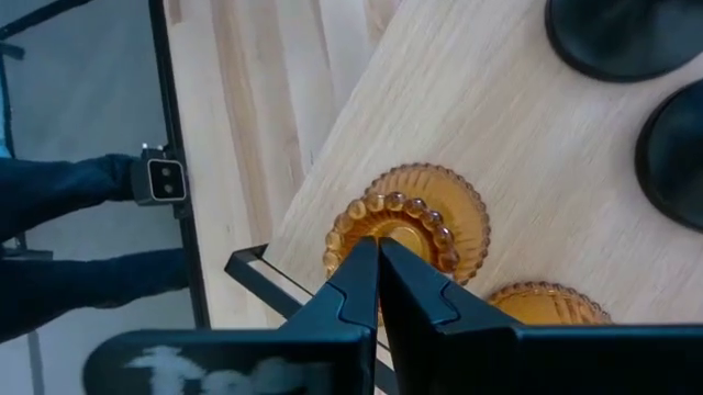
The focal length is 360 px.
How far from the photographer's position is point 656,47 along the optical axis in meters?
0.145

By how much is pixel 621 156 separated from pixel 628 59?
41 millimetres

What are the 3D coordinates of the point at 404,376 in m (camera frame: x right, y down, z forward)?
(0.012, 0.039, 0.079)

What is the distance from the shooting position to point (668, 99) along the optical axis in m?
0.152

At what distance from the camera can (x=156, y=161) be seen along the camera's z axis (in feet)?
1.193

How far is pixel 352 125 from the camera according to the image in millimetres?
196

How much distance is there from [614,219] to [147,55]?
5.603 feet

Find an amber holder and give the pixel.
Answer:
(409, 229)

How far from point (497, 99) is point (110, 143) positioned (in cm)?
174.2

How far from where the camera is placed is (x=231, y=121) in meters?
0.385

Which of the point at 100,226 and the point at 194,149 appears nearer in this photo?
the point at 194,149

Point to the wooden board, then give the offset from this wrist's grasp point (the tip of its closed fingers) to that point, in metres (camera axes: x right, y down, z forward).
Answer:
(483, 122), offset (0.055, -0.056, 0.067)

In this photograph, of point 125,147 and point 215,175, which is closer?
point 215,175

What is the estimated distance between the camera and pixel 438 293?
70 mm

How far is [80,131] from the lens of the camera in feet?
5.148

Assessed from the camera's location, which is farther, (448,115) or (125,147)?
(125,147)

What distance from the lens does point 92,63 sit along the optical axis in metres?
1.544

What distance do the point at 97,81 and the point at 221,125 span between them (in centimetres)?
155.7

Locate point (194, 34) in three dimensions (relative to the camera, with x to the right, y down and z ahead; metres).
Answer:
(-0.175, -0.184, 0.398)
